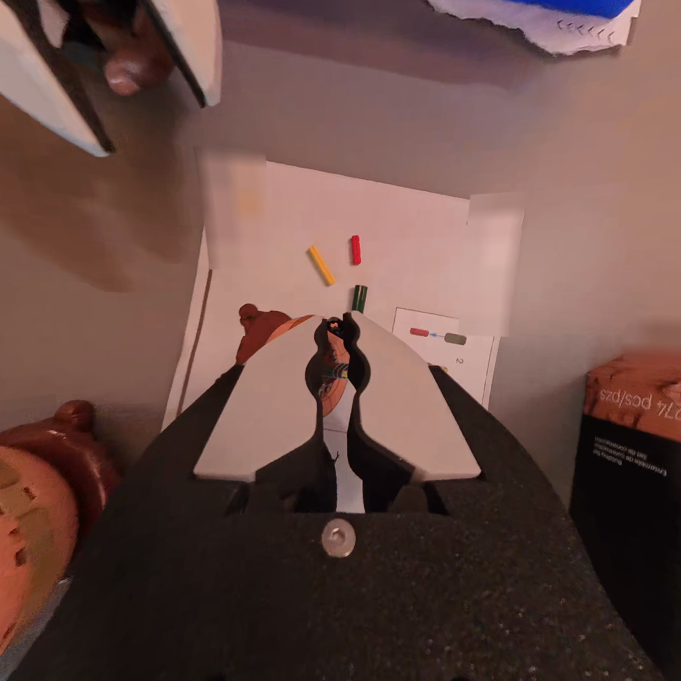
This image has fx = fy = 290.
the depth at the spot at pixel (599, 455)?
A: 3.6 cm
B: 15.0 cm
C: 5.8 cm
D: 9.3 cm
B
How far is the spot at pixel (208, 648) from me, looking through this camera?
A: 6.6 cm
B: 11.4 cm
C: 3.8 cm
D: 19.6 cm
C
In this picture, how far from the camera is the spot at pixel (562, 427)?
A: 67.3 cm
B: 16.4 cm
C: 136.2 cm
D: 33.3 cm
B
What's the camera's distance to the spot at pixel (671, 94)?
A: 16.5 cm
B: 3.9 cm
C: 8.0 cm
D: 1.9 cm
A
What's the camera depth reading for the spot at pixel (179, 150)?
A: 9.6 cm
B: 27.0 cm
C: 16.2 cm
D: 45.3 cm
C
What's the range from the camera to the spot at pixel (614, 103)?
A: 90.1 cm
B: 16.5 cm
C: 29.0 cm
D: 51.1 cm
B
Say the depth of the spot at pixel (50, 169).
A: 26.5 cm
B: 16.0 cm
B
